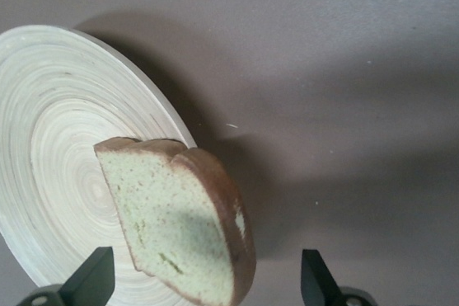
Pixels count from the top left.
required lateral move for the plate near (x=53, y=92) = left
gripper tip distance to the bread near (x=185, y=223) = 39 mm
gripper-frame vertical shift to the plate near (x=53, y=92) = up by 89 mm
remaining stroke from the jaw tips to the plate near (x=53, y=92) = 126 mm
